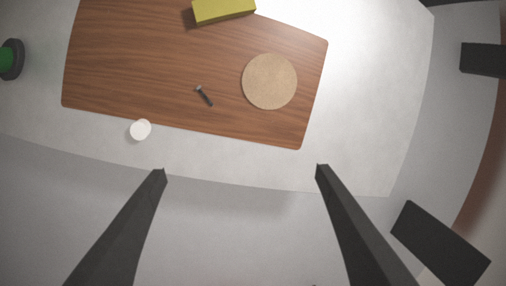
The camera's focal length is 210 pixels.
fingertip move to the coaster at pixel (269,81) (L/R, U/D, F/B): right: 4 cm / up: 1 cm / forward: 25 cm
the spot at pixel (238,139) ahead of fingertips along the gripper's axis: 23 cm
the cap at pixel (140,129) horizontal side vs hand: left
